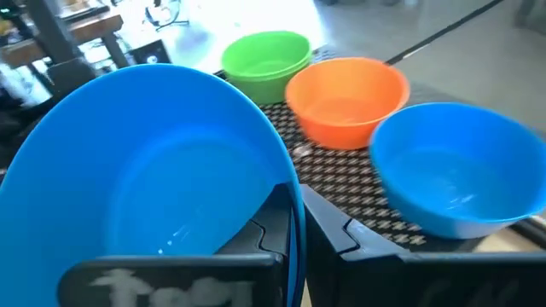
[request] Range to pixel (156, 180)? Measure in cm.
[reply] 14.1 cm.
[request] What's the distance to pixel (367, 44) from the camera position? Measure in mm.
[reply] 2664 mm.
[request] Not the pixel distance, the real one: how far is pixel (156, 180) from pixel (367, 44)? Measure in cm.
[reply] 291.0 cm.
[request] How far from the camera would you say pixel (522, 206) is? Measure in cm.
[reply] 18.7 cm.
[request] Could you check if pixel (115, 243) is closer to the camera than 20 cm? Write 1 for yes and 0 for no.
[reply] 1
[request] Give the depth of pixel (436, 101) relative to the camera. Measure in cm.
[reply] 31.9 cm.
